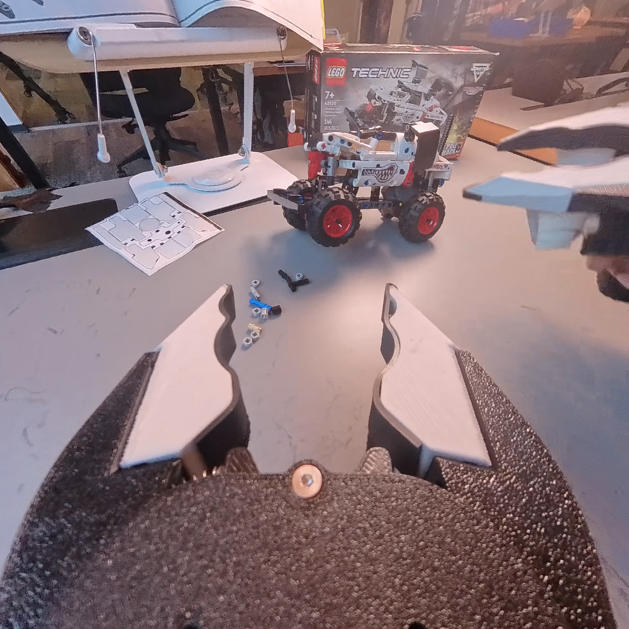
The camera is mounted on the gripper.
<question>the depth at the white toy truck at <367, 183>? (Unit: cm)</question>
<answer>The depth is 26.8 cm.</answer>
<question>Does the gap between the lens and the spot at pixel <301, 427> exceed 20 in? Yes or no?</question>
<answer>no</answer>
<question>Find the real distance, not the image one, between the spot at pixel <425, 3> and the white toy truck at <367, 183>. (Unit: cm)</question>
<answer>Approximately 51.4 cm.</answer>
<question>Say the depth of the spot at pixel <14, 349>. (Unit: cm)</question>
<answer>Close to 21.5 cm.</answer>
